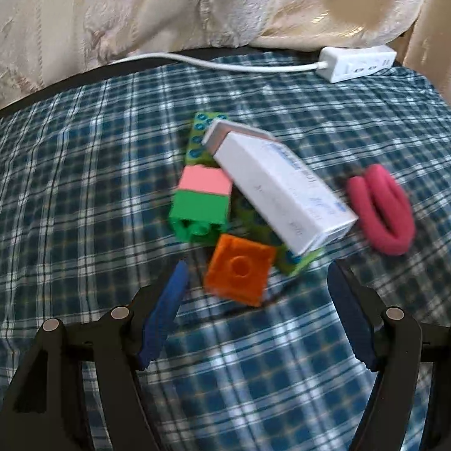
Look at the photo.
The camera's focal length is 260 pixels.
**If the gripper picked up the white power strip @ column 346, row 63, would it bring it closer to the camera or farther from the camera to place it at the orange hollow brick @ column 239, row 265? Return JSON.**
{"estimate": "closer"}

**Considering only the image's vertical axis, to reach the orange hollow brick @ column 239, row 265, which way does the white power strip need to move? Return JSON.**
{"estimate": "down"}

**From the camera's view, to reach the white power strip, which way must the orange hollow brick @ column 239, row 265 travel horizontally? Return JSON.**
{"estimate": "right"}

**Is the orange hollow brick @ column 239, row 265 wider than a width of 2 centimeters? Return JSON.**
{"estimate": true}

